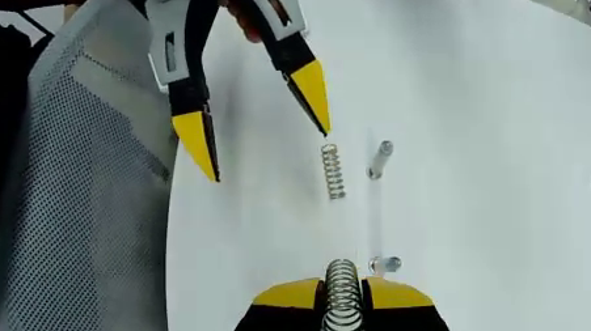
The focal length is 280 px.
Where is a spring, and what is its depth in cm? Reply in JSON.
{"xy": [332, 170], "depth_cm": 26.7}
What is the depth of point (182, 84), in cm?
14.8
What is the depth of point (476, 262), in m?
0.24
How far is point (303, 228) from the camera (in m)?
0.25
